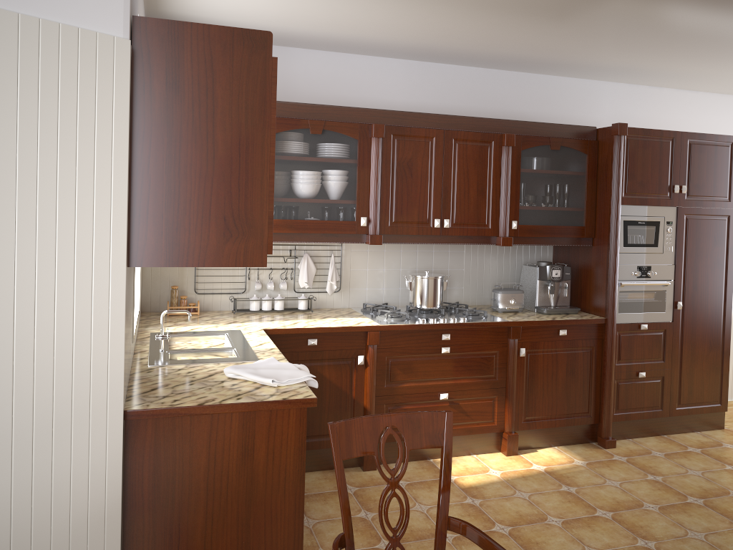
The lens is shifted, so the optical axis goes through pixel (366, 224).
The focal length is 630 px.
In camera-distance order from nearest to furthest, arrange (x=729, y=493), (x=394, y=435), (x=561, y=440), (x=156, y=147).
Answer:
(x=394, y=435) → (x=156, y=147) → (x=729, y=493) → (x=561, y=440)

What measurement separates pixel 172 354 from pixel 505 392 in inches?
80.8

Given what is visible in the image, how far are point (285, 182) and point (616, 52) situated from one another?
2140mm

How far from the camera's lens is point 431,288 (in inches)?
152

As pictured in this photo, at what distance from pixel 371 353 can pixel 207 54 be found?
2.02m

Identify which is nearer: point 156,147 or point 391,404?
point 156,147

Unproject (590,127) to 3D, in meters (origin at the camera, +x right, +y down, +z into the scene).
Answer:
(1.45, -0.63, 4.10)

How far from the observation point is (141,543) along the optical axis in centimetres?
200

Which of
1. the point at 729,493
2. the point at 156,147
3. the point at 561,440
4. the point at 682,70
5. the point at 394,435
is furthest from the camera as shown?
the point at 682,70

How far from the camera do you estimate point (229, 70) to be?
2.05 metres

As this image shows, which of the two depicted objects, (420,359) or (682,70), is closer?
(420,359)

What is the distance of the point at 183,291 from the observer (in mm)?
3776

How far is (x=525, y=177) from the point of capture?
3949mm

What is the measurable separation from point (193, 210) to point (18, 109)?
58 cm

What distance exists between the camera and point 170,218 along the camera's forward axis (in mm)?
2009

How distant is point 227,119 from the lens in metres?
2.05

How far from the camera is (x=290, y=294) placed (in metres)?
3.98

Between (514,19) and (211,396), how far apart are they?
7.67 ft

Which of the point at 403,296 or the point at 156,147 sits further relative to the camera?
the point at 403,296

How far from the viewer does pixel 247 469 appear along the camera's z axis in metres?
2.09

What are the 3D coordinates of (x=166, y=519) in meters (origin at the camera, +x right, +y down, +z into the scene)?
(-0.64, 0.94, 2.02)

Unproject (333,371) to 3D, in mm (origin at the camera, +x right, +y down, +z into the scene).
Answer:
(-183, 808, 3479)

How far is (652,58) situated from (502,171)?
1179 mm
